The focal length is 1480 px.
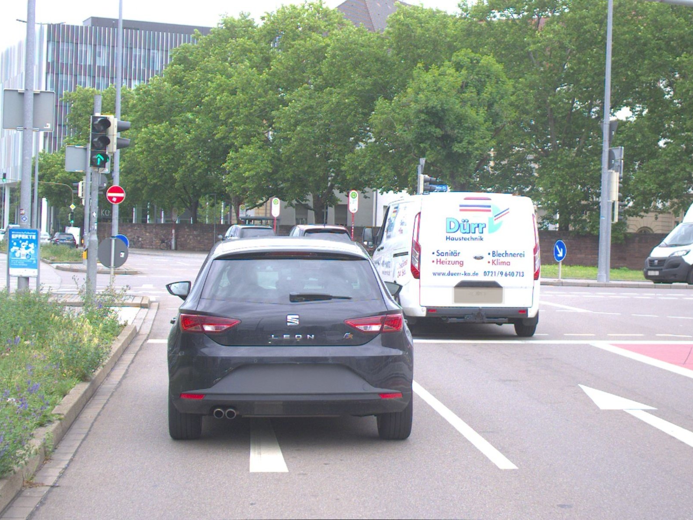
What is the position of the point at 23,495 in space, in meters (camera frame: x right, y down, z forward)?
(-1.79, 1.30, 8.23)

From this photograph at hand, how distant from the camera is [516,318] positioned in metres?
19.4

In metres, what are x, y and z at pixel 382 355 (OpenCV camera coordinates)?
(0.23, 0.61, 9.54)

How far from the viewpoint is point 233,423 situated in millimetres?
9443

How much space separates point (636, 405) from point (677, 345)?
23.2 ft

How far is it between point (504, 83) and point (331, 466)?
6678cm

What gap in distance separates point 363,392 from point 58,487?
199cm

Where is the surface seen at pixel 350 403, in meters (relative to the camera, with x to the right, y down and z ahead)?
(0.02, 0.90, 9.42)

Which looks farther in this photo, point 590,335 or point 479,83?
point 479,83

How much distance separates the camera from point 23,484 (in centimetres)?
827

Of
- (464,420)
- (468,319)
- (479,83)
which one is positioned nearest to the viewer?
(464,420)

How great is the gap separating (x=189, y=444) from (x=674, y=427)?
422 centimetres

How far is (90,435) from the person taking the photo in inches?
443

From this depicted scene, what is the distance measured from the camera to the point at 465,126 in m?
72.9

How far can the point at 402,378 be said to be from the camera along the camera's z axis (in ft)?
31.3

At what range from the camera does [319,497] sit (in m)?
8.77

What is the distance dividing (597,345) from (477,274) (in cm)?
210

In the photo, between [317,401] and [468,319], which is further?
[468,319]

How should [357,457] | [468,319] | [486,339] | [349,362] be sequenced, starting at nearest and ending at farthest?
[349,362]
[357,457]
[468,319]
[486,339]

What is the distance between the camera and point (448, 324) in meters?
20.2

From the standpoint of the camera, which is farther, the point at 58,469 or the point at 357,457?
the point at 357,457

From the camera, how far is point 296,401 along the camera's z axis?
363 inches

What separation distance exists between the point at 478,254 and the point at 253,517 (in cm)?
1144
